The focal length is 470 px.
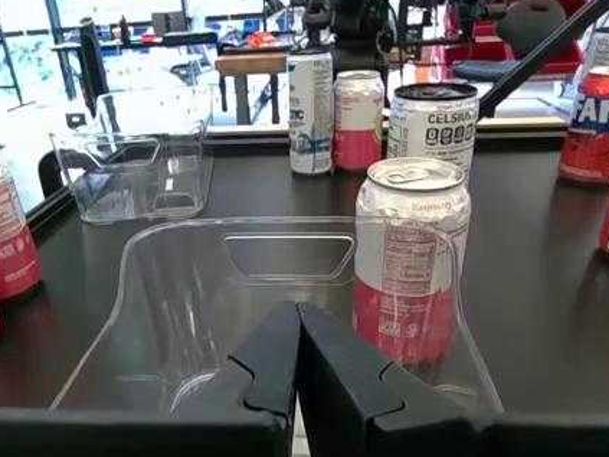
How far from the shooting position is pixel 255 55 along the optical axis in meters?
2.448

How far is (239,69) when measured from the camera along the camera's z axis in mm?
2451

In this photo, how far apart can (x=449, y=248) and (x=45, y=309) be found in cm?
33.6

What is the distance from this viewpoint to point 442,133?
333mm

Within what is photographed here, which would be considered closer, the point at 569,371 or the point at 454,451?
the point at 454,451

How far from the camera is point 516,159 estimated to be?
713 mm

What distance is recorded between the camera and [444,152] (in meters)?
0.338

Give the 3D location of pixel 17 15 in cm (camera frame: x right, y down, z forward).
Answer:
(-256.0, -191.0, 393.8)

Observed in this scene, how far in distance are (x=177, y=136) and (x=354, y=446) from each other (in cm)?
52.8

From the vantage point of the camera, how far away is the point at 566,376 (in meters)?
0.313

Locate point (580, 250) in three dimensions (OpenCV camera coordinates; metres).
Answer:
(0.256, 0.021, 0.464)

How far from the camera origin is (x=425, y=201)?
10.80 inches

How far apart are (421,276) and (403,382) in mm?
219

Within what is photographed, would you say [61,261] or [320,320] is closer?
[320,320]

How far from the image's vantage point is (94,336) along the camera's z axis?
1.159 ft

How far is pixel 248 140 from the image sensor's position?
829 mm

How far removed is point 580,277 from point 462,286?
0.101 m

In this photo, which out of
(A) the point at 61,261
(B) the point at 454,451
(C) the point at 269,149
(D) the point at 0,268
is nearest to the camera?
(B) the point at 454,451

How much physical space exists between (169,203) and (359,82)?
30.4cm

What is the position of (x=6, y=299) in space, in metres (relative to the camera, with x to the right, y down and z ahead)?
(-0.273, 0.064, 0.396)

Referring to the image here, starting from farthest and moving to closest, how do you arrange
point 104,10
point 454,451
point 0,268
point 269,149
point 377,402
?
point 104,10 > point 269,149 > point 0,268 > point 377,402 > point 454,451

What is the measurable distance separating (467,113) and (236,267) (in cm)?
18.7

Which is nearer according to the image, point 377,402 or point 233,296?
point 377,402
